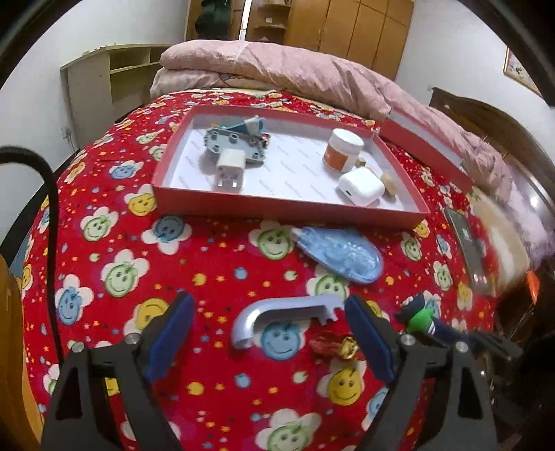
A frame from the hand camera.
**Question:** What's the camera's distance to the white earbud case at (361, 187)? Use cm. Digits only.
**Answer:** 20.1

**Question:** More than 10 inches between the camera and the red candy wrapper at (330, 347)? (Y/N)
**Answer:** N

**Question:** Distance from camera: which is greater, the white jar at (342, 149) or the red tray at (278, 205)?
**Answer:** white jar

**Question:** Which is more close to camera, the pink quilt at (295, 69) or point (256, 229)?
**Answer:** point (256, 229)

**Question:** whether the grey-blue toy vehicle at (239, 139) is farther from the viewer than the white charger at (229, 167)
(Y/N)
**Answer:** Y

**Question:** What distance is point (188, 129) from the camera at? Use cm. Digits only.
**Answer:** 23.2

